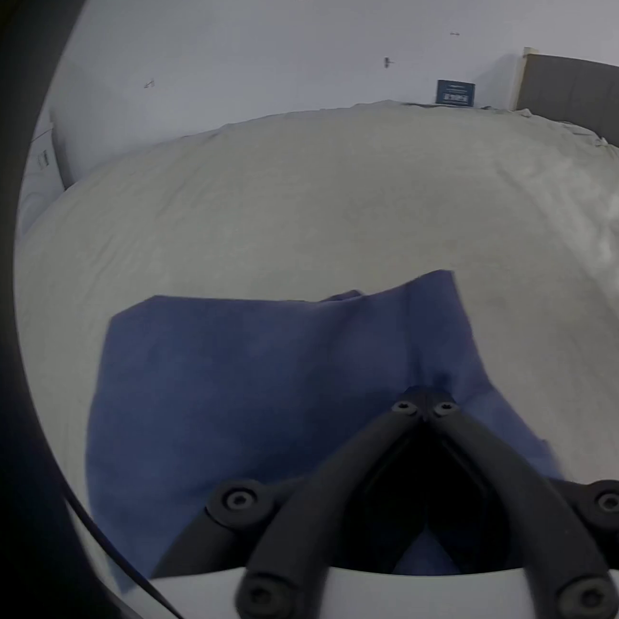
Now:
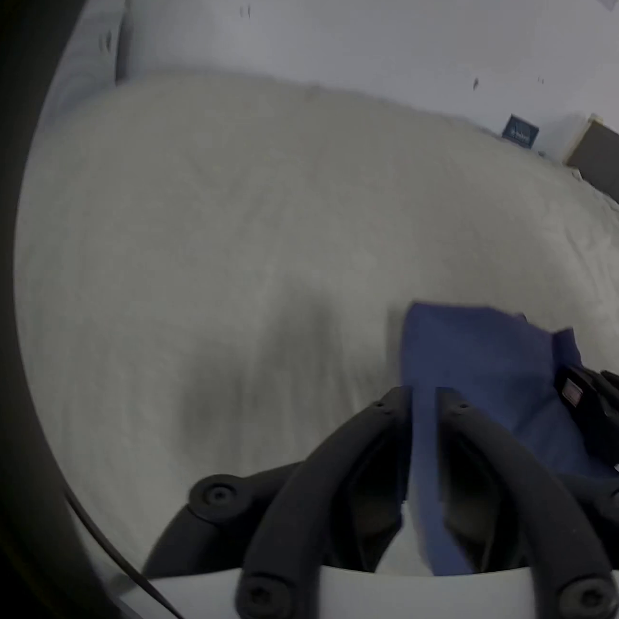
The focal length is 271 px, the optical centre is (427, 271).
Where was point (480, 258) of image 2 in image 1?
[318, 232]
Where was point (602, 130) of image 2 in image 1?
[541, 59]
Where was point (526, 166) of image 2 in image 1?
[453, 120]
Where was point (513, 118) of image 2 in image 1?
[442, 83]
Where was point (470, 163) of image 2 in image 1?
[364, 136]
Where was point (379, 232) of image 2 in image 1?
[193, 246]
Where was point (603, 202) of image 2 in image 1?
[562, 130]
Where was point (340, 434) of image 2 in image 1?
on the gripper
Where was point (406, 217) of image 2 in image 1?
[232, 218]
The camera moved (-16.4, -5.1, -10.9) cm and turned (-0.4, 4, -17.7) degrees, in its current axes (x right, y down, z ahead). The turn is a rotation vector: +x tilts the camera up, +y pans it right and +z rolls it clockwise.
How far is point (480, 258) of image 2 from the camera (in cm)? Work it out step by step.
In image 1: (318, 232)
Lens distortion: too large to triangulate
Estimated depth: about 33.0 cm
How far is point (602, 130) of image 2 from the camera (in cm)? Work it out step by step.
In image 1: (541, 59)
Lens distortion: too large to triangulate
Estimated depth: about 97.4 cm
